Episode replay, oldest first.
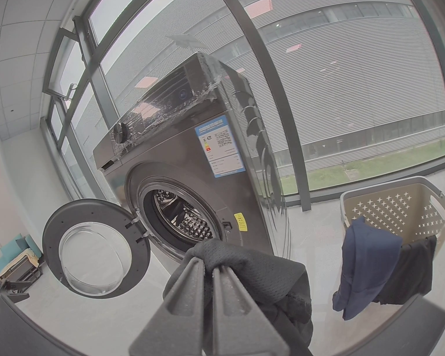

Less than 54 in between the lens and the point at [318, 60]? yes
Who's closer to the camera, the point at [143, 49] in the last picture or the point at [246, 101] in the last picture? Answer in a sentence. Of the point at [246, 101] in the last picture and the point at [143, 49] in the last picture, the one nearer the lens is the point at [246, 101] in the last picture.
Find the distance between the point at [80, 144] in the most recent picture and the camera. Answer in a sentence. From the look of it, the point at [80, 144] in the most recent picture is 75.2 in from the camera.
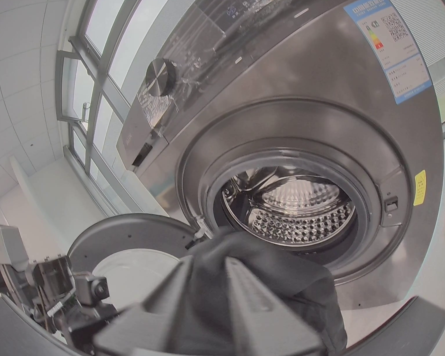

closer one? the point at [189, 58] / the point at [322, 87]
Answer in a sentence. Comparing how far the point at [189, 58] and the point at [322, 87] are from the camera, the nearer is the point at [322, 87].
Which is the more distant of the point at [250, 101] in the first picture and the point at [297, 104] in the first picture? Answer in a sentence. Of the pair the point at [250, 101] in the first picture and the point at [297, 104] in the first picture, the one farther out is the point at [297, 104] in the first picture.
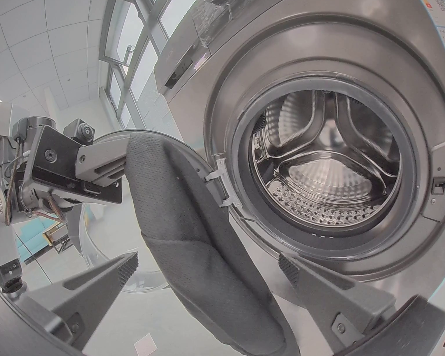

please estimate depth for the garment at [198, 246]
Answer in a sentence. The estimated depth of the garment at [198, 246] from the camera is 3.5 in.
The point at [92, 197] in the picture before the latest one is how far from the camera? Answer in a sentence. The estimated depth of the point at [92, 197] in the picture before the latest one from the camera is 108.9 in.
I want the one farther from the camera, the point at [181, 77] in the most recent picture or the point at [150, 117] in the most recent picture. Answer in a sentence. In terms of distance to the camera, between the point at [181, 77] in the most recent picture and the point at [150, 117] in the most recent picture the larger belongs to the point at [150, 117] in the most recent picture.
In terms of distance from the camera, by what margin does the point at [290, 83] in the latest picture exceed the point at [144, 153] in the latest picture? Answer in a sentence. Taking the point at [144, 153] in the latest picture as the reference, the point at [290, 83] in the latest picture is farther away by 3.0 in.
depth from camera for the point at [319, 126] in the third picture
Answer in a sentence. The distance between the lens and the point at [319, 126] in the third picture is 15.6 in.
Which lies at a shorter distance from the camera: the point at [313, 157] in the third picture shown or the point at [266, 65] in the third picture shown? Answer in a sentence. Comparing how far the point at [313, 157] in the third picture shown and the point at [266, 65] in the third picture shown are from the camera, the nearer is the point at [266, 65] in the third picture shown.
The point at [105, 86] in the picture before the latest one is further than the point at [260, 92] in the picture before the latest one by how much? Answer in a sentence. Behind the point at [260, 92] in the picture before the latest one, at a greater camera distance, sits the point at [105, 86] in the picture before the latest one, by 37.4 in.
